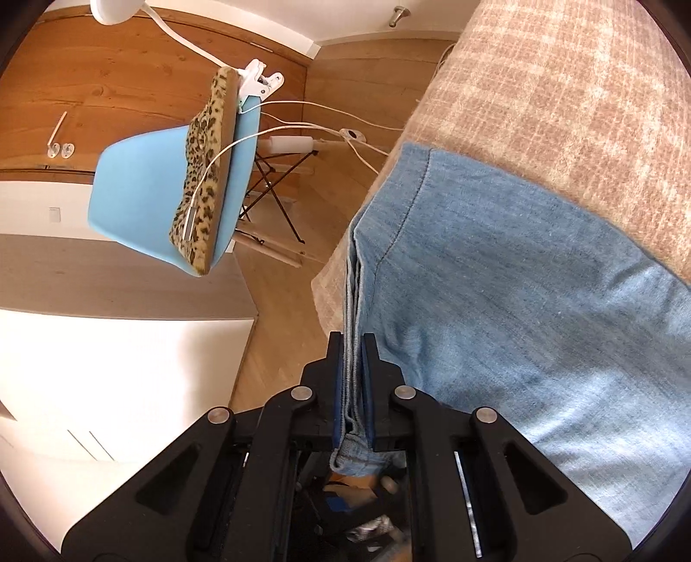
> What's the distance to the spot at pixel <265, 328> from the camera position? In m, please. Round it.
1.17 meters.
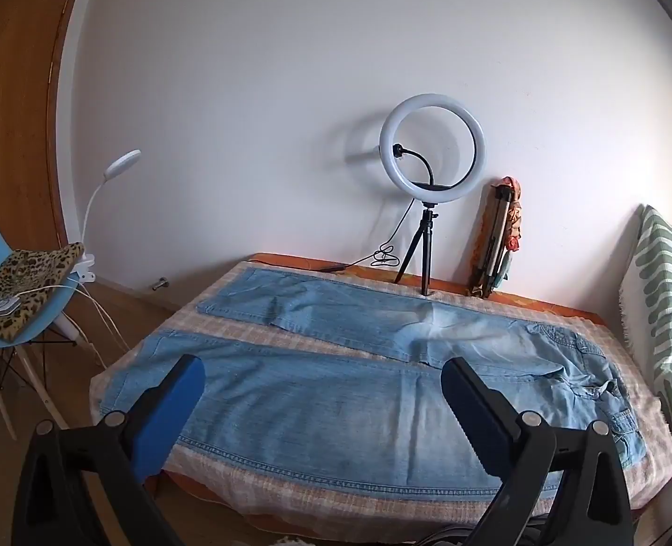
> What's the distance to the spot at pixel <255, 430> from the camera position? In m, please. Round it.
0.31 meters.
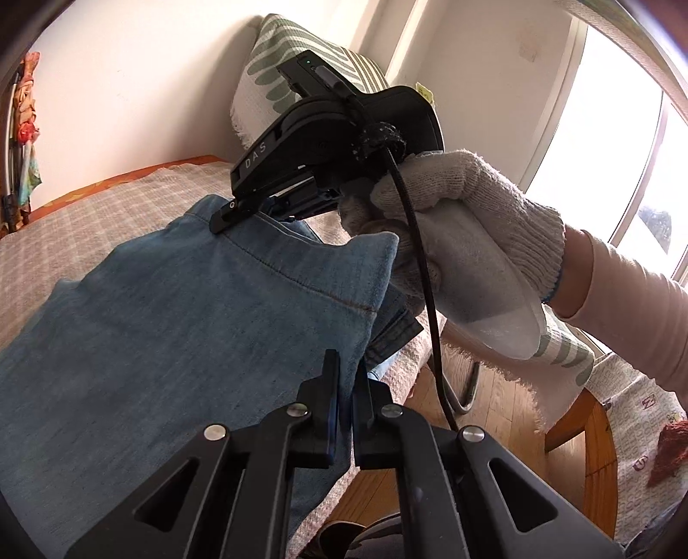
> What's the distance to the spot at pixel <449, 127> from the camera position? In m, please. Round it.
0.97 meters.
